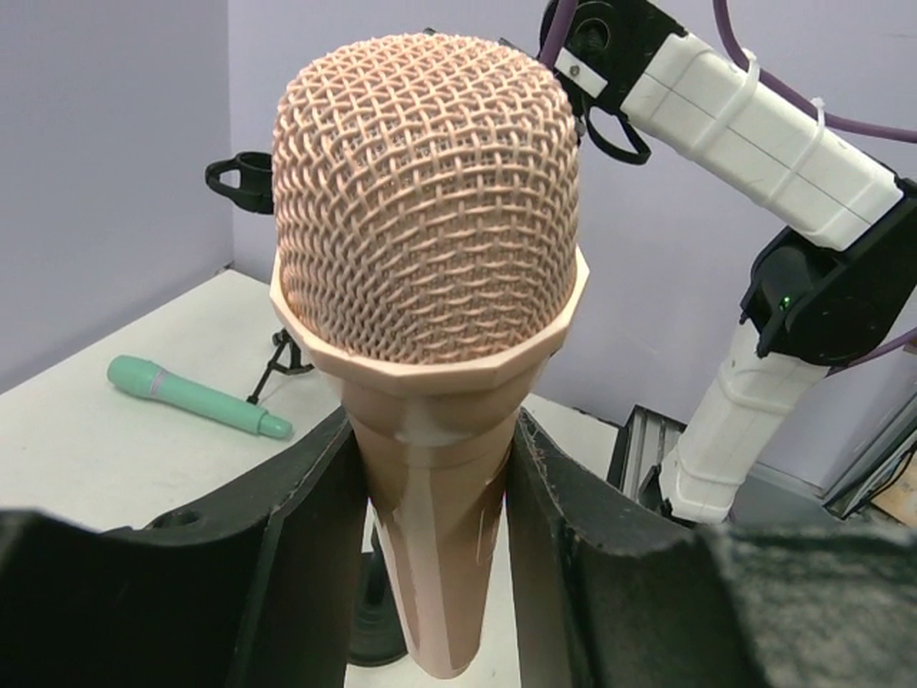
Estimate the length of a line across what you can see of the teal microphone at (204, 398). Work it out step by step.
Actual size ≈ 23.3 cm
Edges: (109, 368), (291, 426)
Size in the image = sqrt((291 - 109)^2 + (426 - 368)^2) = 191 px
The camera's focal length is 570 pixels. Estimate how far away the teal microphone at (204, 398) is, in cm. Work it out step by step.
Distance from the camera = focal length * actual size / size in the image = 570 * 23.3 / 191 = 69.5 cm
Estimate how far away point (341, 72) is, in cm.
7.3
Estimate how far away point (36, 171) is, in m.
0.62
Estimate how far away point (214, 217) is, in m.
0.92
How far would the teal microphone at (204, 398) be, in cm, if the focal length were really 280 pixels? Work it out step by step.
Distance from the camera = focal length * actual size / size in the image = 280 * 23.3 / 191 = 34.2 cm
